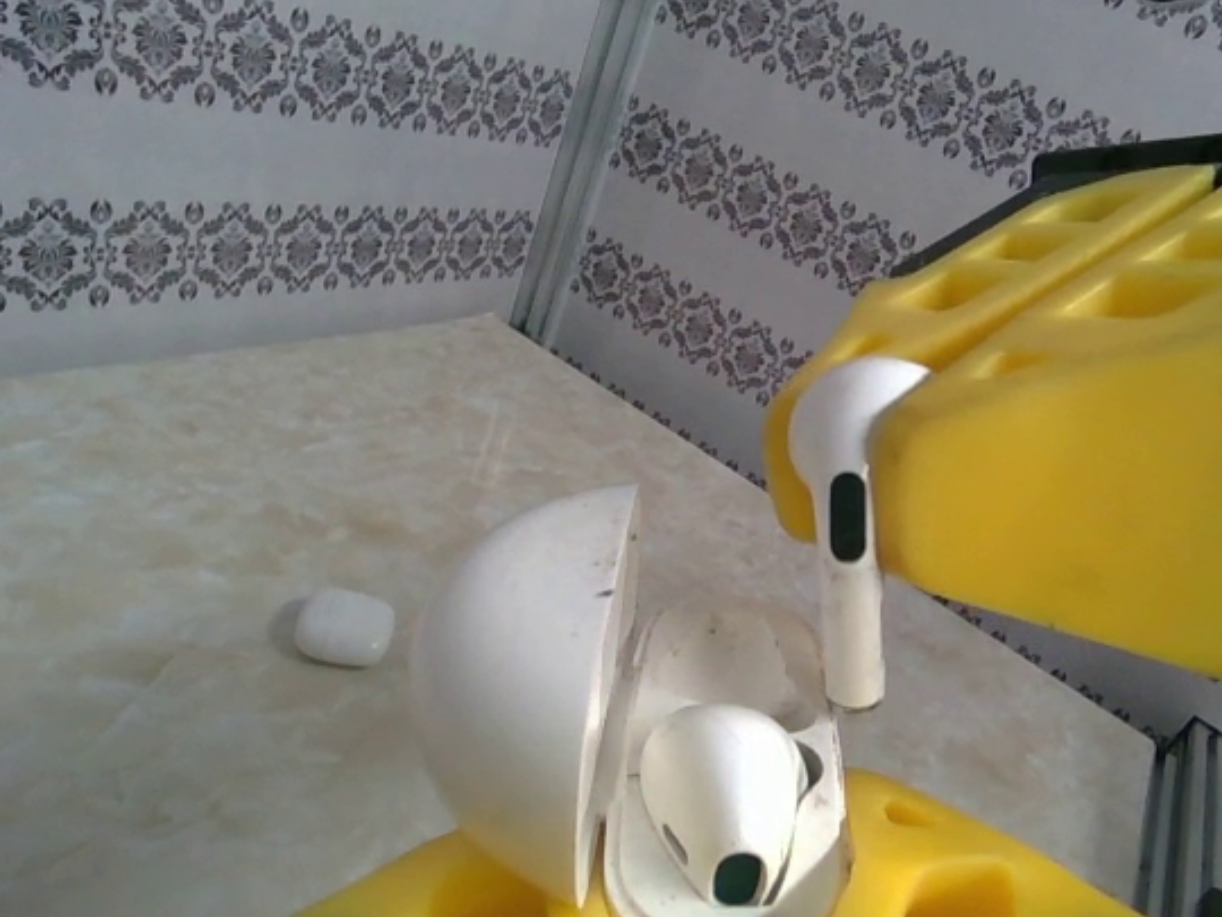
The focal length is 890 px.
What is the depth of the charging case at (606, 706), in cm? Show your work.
Actual size ≈ 4.0 cm
Edge pixels: (445, 579), (840, 890)
Size in pixels = √((840 − 445)² + (890 − 579)²) = 503 px
Depth = focal length × actual size / size in pixels = 890 × 4.0 / 503 = 7.1 cm
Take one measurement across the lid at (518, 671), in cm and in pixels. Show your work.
Actual size ≈ 3.0 cm
Edge pixels: (502, 864), (532, 510)
Size in pixels = √((532 − 502)² + (864 − 510)²) = 355 px
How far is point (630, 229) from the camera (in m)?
0.876
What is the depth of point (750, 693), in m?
0.082
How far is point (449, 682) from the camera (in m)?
0.067
